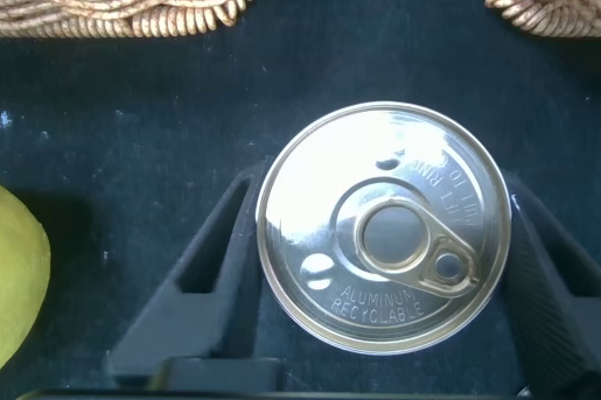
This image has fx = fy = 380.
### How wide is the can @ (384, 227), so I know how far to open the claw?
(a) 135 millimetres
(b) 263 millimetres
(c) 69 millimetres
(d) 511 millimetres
c

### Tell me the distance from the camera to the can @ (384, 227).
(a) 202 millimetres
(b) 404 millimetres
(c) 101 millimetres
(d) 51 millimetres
c

